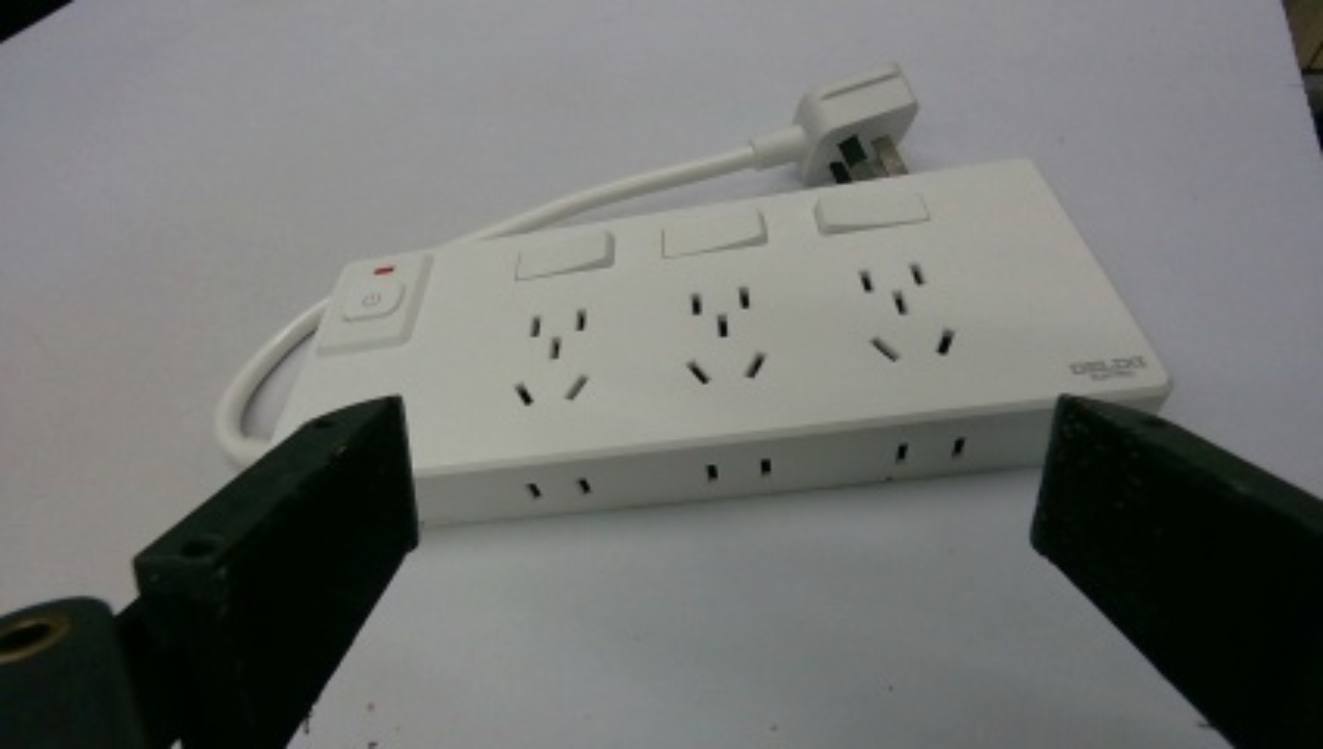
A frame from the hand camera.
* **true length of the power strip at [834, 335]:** 21 centimeters.
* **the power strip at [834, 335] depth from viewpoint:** 16 centimeters.
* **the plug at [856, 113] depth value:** 21 centimeters.
